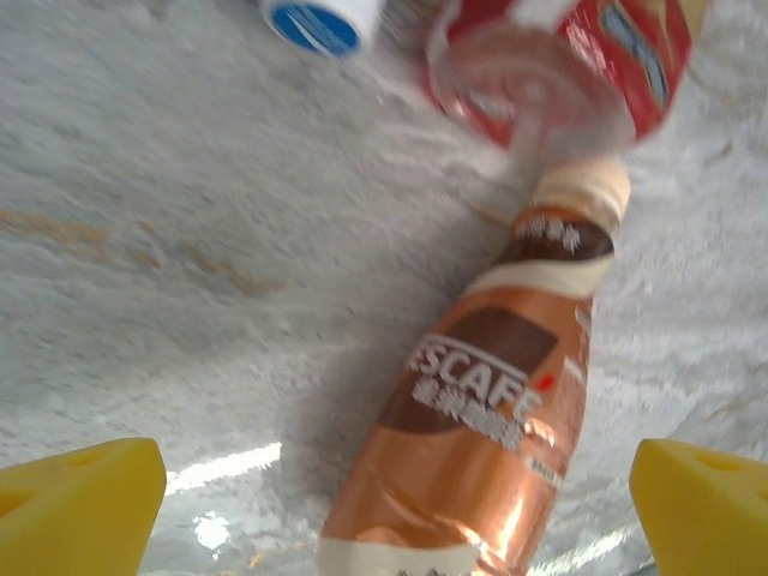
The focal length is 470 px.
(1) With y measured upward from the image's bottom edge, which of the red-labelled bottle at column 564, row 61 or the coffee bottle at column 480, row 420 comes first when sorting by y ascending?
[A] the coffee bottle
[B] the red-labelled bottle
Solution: A
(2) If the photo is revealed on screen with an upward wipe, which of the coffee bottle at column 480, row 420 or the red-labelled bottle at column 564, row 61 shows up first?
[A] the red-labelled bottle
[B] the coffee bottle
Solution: B
